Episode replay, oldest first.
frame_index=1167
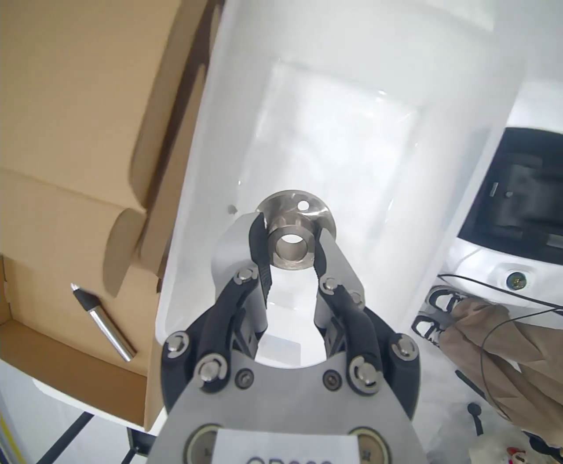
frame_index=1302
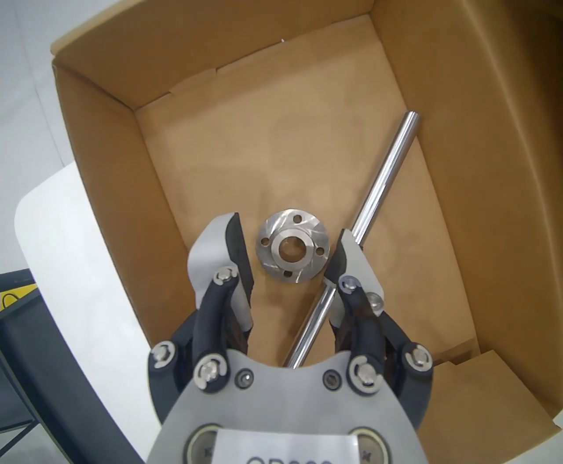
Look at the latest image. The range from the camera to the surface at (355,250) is 114 millimetres.
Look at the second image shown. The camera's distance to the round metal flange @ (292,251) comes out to 168 millimetres.
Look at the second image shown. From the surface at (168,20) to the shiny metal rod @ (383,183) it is 174 millimetres.
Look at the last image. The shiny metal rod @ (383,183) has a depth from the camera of 154 millimetres.
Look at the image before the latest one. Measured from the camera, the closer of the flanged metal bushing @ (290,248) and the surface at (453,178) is the flanged metal bushing @ (290,248).
